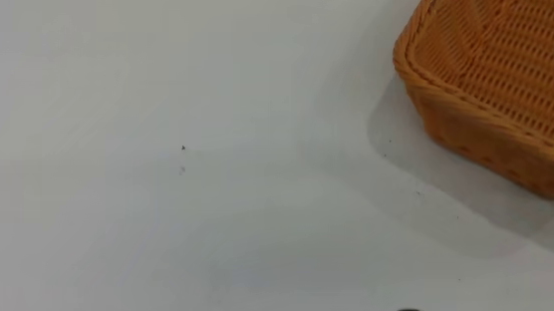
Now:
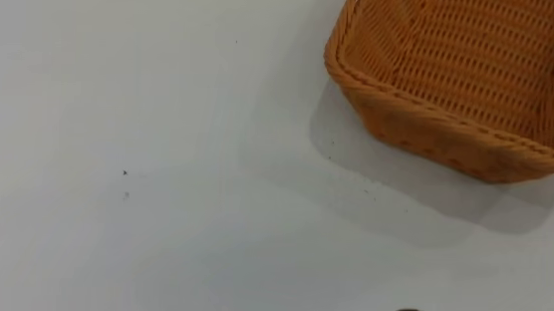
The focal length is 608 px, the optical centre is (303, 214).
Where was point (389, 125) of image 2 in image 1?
[450, 128]
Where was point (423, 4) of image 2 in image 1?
[498, 11]
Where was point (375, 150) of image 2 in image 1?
[432, 152]
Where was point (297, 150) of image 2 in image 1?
[353, 144]
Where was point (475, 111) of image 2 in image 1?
[540, 124]
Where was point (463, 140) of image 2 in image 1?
[526, 151]
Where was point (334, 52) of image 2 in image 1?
[403, 49]
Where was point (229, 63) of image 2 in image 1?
[296, 51]
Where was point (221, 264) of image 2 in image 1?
[267, 248]
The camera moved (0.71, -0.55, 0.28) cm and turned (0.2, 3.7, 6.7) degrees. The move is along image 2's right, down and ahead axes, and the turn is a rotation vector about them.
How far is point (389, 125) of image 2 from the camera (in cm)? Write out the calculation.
Match in image 1: (450, 128)
Lens distortion: small
With the camera's turn undone = (450, 128) rotated by (-0.2, -3.7, -6.7) degrees = (398, 117)
Shift in x = 398 - 389 = 9 px, too small to triangulate
Depth ≈ 45.3 cm
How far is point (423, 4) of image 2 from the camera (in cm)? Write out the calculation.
Match in image 1: (498, 11)
Lens distortion: small
With the camera's turn undone = (498, 11) rotated by (-0.2, -3.7, -6.7) degrees = (431, -2)
Shift in x = 431 - 423 = 8 px, too small to triangulate
Depth ≈ 55.2 cm
